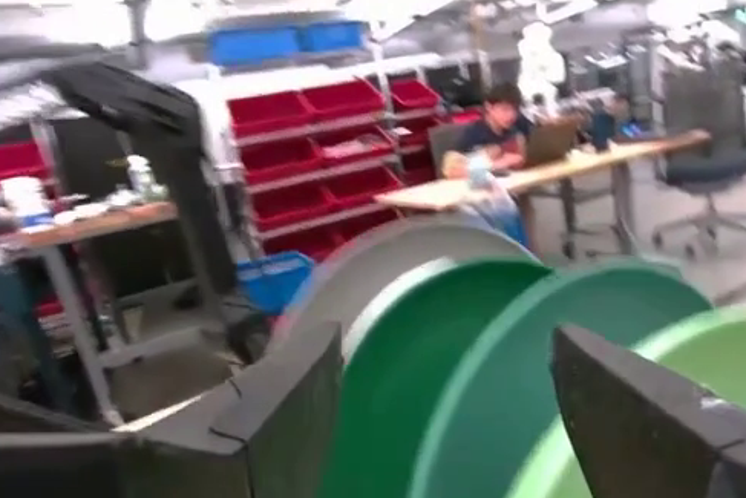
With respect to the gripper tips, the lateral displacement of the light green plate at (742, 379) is 11.1 centimetres to the right.
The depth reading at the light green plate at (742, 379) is 17.2 centimetres.
